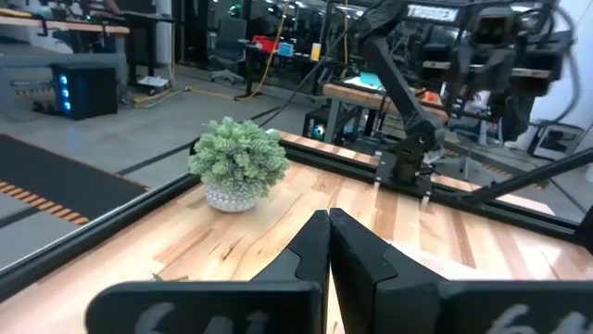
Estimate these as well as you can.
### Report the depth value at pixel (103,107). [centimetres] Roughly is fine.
292 cm

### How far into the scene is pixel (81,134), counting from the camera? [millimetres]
2487 mm

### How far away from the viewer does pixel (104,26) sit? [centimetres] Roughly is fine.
285 cm

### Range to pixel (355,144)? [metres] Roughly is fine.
2.85 m

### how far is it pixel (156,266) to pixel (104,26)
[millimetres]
3362 mm

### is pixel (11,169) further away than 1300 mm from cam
Yes

